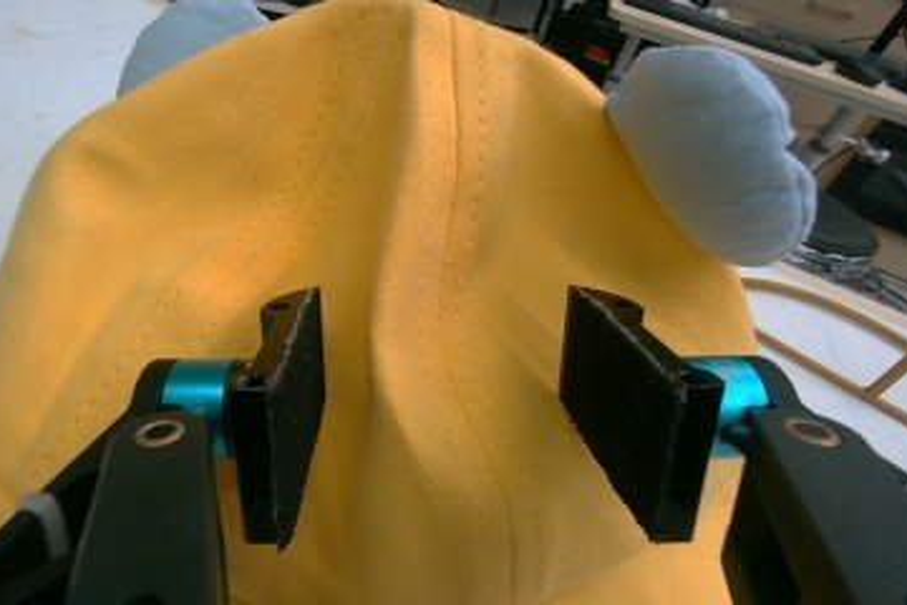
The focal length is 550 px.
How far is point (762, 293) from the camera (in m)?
0.30
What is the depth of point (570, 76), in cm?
9.4
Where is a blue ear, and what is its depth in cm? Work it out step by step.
Position in the image: (696, 107)
Edge pixels: (659, 49), (783, 254)
Span in the image = sqrt((783 - 659)**2 + (254 - 49)**2) = 240 px
Real span ~ 4.2 cm
Depth = focal length * real span / span in the image = 550 * 4.2 / 240 = 9.6 cm
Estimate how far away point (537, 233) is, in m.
0.11
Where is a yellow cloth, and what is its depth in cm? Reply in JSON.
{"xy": [353, 124], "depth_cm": 9.9}
